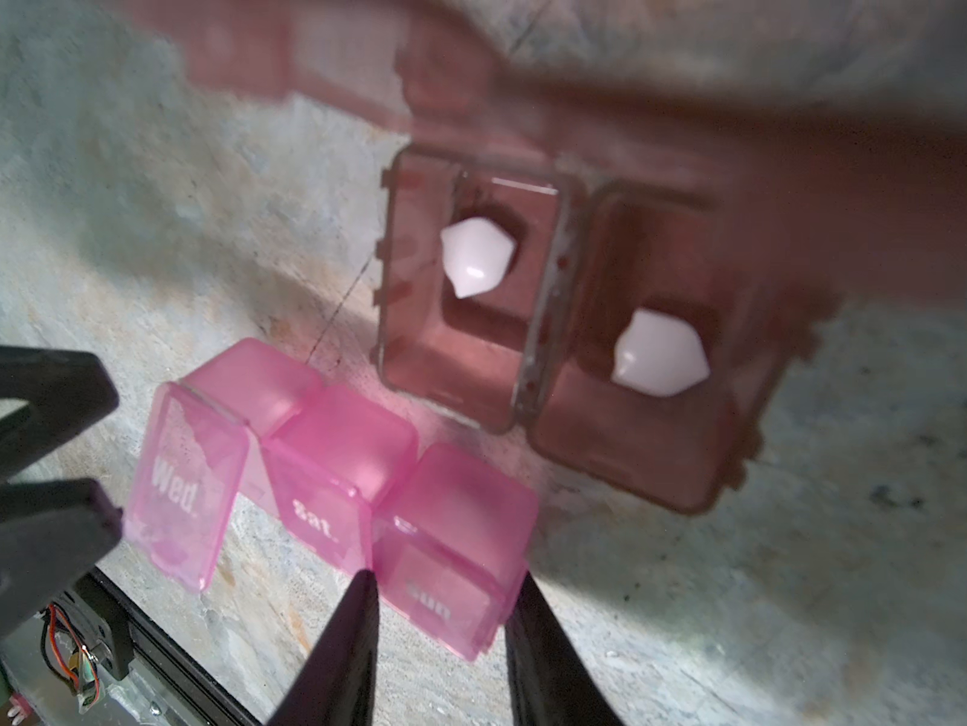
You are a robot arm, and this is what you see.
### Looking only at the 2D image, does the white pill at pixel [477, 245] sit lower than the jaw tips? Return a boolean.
false

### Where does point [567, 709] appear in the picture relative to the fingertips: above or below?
below

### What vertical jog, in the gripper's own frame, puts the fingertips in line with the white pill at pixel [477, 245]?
up 7.2 centimeters

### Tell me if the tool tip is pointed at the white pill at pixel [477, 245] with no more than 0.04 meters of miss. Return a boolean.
false

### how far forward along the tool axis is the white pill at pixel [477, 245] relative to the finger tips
1.3 centimeters

